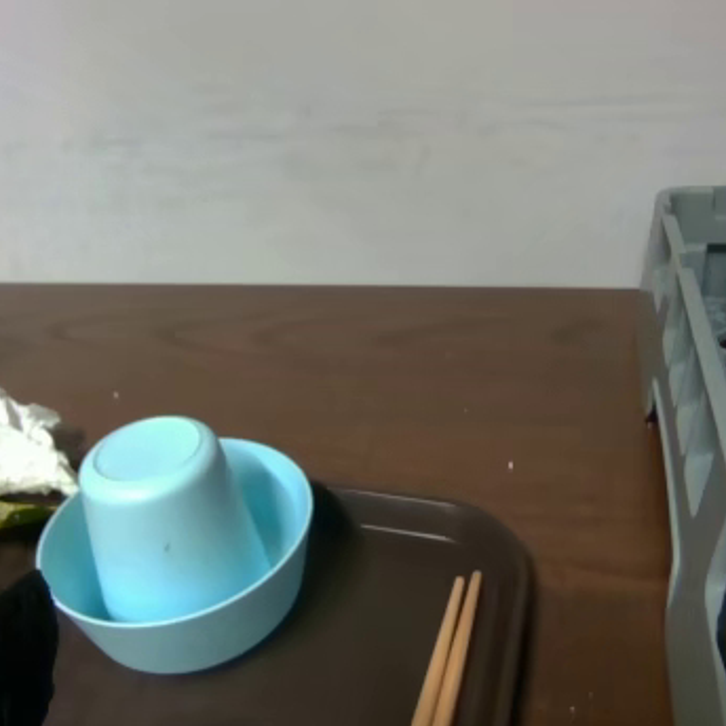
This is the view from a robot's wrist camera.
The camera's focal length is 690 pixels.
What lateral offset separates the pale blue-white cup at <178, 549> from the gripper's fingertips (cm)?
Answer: It comes to 7.6 cm left.
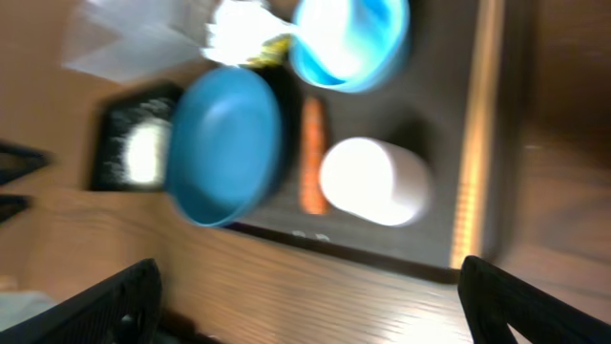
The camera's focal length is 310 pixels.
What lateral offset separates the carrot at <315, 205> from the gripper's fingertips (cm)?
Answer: It comes to 1.2 cm right.
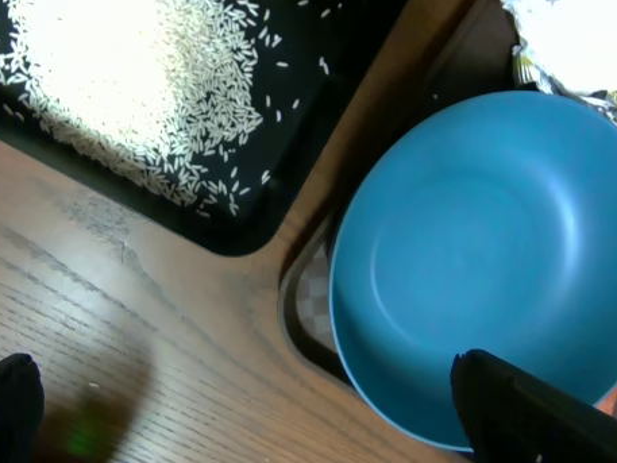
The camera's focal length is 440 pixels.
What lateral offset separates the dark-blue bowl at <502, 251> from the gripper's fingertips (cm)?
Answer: It comes to 17.0 cm right.
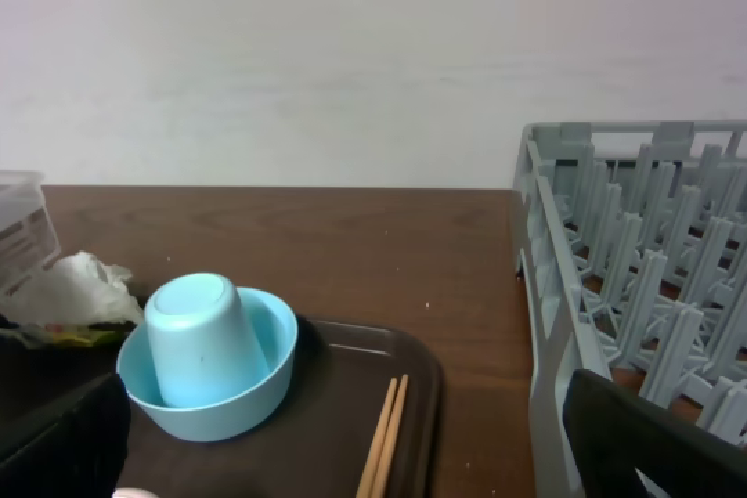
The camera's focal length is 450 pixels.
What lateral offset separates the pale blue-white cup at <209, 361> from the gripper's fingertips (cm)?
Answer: It comes to 7.6 cm left.
